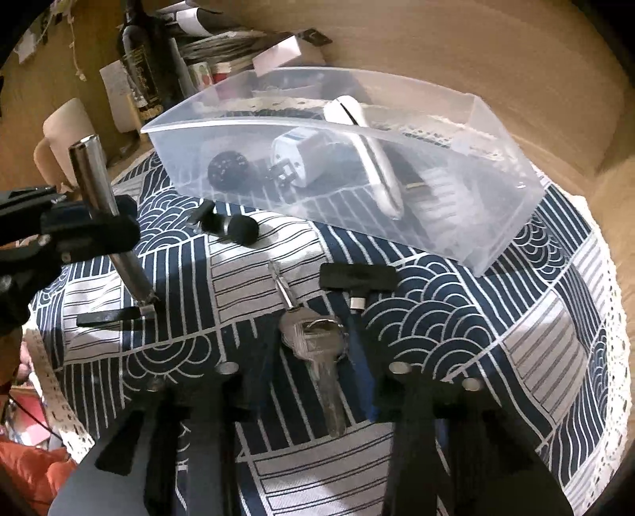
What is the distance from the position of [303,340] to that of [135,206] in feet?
0.376

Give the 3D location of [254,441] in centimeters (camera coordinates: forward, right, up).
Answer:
(9.0, -2.7, -8.3)

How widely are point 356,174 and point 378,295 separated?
0.066 metres

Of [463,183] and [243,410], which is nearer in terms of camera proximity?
[243,410]

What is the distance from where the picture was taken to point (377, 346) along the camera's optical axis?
0.089 metres

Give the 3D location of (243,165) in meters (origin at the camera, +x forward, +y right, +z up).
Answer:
(0.139, -0.043, 0.060)

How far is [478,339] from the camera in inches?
4.36

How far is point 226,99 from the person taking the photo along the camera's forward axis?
20.4cm

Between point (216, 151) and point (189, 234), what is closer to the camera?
point (216, 151)

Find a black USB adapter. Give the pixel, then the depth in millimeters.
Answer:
[357, 278], 134 millimeters

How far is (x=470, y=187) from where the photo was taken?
0.093 m

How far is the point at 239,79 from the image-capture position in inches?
8.08

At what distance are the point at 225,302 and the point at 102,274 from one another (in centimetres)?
12.4

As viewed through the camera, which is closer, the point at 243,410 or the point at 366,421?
the point at 243,410

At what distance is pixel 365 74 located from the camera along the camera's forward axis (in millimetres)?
182

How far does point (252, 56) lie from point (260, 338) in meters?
0.342

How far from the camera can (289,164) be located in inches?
5.01

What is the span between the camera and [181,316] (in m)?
0.128

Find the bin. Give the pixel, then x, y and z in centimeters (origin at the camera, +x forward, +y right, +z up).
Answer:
(495, 222), at (10.0, 9.6, 2.1)
